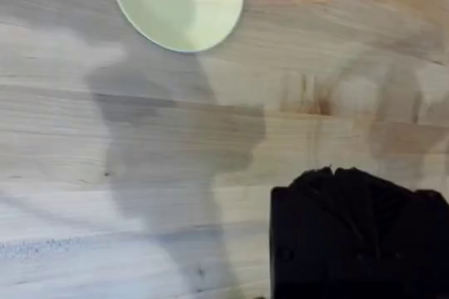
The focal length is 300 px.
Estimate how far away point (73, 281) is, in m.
0.302
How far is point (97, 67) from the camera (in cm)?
26.2
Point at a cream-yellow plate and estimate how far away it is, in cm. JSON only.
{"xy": [187, 25], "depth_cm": 28.2}
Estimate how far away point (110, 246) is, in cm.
30.8
